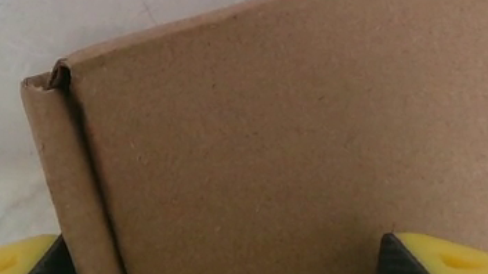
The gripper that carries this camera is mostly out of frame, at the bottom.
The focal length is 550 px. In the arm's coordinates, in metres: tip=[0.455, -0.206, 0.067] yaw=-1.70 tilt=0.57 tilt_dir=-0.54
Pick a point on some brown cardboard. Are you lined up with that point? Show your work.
Brown cardboard: at (467, 92)
Going straight down, the gripper lands at: (223, 260)
Gap right in the picture ≈ 0.051 m
Gap up in the picture ≈ 0.029 m
Picture right, in the arm's axes = (cos(yaw), sin(yaw)) = (cos(-1.70), sin(-1.70)) = (-0.129, -0.992)
Picture up, in the arm's axes = (-sin(yaw), cos(yaw)) = (0.992, -0.129)
Move = gap right × picture right + gap up × picture up = 0.051 × (-0.129, -0.992) + 0.029 × (0.992, -0.129) = (0.022, -0.054) m
New position = tip + move = (0.455, -0.206) + (0.022, -0.054) = (0.477, -0.260) m
Length of the move = √(0.022² + (-0.054)²) = 0.058 m
Lined up (within 0.02 m)? 0.058 ≥ 0.02, so no
